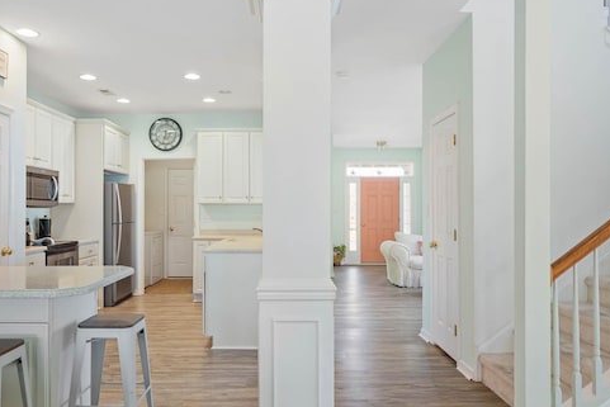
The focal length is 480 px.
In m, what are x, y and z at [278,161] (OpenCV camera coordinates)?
(-0.13, -0.20, 2.24)

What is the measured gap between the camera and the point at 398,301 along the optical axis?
6714 mm

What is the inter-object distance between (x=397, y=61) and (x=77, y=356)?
3.78 metres

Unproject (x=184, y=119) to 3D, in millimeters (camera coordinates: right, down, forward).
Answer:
(-1775, -1232, 6965)

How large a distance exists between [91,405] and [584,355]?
111 inches

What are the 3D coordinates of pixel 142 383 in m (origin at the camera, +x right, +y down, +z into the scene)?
(-1.03, 1.14, 3.03)

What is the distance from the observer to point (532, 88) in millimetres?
2341

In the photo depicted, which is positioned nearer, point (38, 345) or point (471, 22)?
point (38, 345)

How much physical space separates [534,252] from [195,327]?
3618mm

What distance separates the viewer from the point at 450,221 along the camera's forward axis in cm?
407

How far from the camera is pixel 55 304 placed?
92.8 inches

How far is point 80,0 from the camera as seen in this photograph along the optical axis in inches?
125

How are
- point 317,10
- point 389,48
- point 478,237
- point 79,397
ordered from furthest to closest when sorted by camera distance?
point 389,48 > point 478,237 > point 79,397 > point 317,10

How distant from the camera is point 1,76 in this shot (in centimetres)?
360

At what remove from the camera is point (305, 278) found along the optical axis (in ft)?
7.40

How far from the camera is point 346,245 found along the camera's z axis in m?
11.0

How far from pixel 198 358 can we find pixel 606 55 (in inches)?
147

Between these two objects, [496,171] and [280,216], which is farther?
[496,171]

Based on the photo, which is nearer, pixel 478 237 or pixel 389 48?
pixel 478 237

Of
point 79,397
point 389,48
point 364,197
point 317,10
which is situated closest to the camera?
point 317,10

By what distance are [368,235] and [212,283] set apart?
23.1 feet

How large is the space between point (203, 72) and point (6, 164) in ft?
6.88

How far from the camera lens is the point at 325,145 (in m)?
2.25
